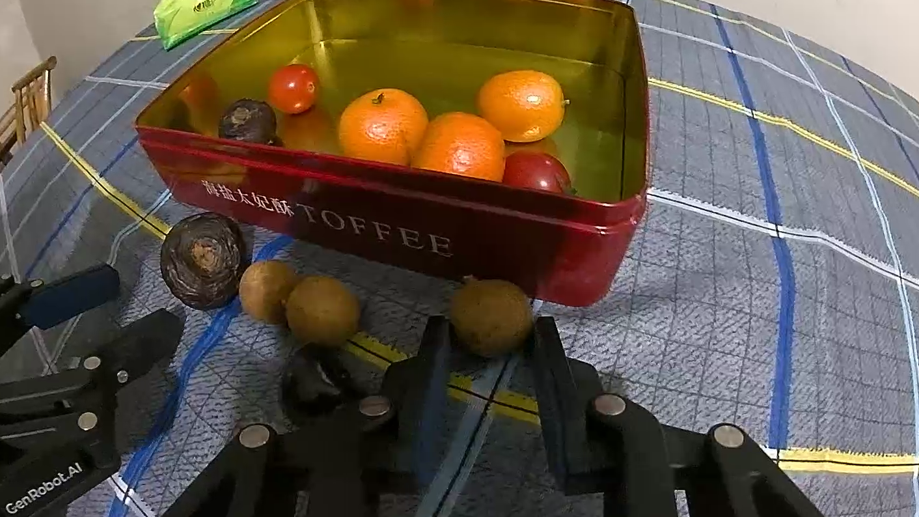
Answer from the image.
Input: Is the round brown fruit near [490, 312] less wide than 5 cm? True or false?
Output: True
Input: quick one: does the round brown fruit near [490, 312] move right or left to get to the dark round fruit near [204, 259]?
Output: Left
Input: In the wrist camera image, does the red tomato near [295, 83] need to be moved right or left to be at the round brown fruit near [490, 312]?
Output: Right
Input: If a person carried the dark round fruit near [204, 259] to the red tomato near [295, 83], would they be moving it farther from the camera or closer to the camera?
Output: Farther
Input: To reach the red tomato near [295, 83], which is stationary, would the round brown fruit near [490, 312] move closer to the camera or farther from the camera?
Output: Farther
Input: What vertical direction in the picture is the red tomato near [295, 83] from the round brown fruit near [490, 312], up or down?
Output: Up
